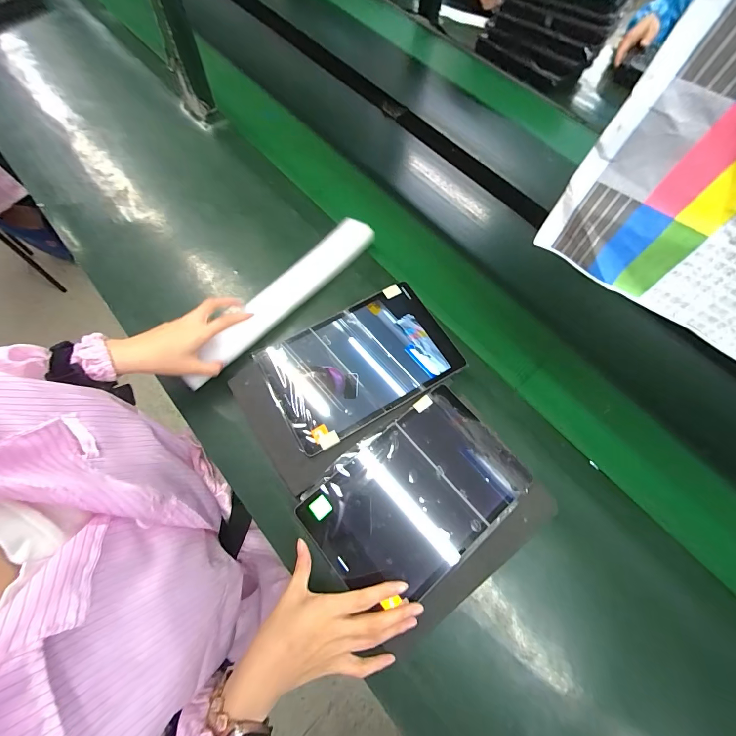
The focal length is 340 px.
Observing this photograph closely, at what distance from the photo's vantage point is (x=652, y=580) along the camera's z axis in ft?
1.339

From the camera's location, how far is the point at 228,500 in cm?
48.0

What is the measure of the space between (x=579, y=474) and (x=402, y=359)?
11.14 inches

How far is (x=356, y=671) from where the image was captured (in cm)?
34.3

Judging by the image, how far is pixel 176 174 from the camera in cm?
62.5

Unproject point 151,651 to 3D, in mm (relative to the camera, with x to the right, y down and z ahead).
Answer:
(-145, 190, 230)

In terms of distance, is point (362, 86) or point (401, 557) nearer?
point (401, 557)

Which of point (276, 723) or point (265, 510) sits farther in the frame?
point (276, 723)

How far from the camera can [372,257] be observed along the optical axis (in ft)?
1.932

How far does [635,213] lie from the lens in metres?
0.245

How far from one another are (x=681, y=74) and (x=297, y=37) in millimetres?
911

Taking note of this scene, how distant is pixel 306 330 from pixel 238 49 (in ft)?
2.588

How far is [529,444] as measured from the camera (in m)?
0.484

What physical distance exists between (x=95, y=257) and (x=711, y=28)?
0.708 metres

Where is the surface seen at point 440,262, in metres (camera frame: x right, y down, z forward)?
(0.133, -0.194, 0.630)

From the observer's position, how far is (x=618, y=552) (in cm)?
41.9

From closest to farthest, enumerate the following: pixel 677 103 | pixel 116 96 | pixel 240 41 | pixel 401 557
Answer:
1. pixel 677 103
2. pixel 401 557
3. pixel 116 96
4. pixel 240 41

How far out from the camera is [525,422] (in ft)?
1.636

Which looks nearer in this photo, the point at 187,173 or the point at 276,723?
the point at 187,173

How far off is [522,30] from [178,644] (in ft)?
4.014

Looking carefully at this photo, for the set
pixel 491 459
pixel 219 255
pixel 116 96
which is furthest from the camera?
pixel 116 96

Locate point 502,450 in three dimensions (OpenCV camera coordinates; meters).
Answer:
(0.174, 0.107, 0.445)

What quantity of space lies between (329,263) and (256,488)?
35.6 cm
